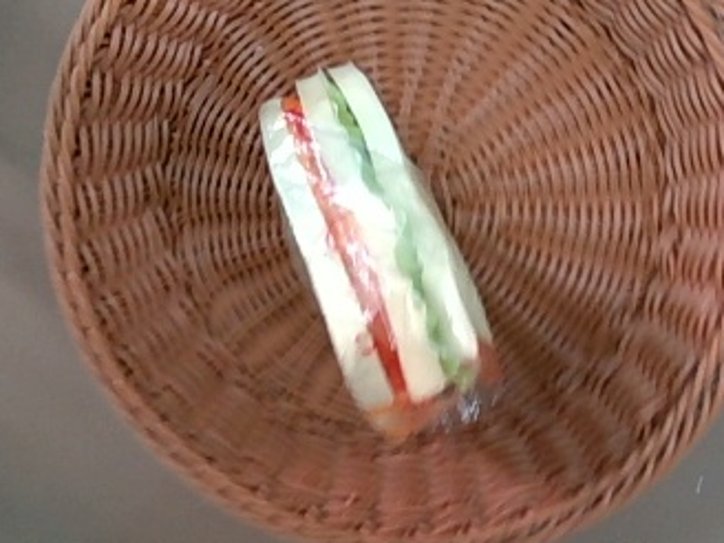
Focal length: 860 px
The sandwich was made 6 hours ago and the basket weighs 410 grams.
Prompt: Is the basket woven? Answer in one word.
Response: Yes

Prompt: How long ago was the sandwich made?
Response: The sandwich was made 6 hours ago.

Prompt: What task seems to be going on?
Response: The gripper seems to be picking up a wrapped sandwich from a basket or placing it there.

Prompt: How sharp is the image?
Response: Somewhat blurry

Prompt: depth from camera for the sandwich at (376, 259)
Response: 336 millimeters or so.

